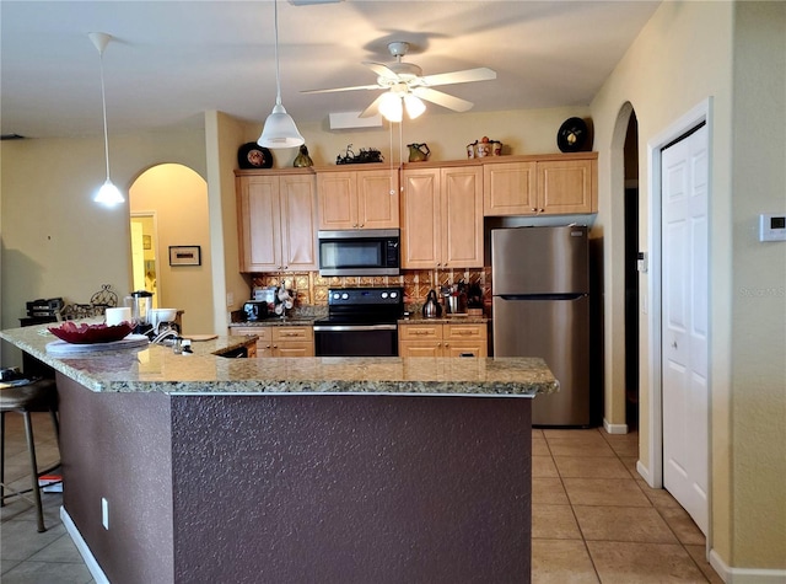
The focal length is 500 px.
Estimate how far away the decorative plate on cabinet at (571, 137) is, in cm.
439.5
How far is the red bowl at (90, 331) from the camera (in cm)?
215.6
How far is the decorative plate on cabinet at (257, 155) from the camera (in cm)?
481.2
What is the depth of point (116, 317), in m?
2.455
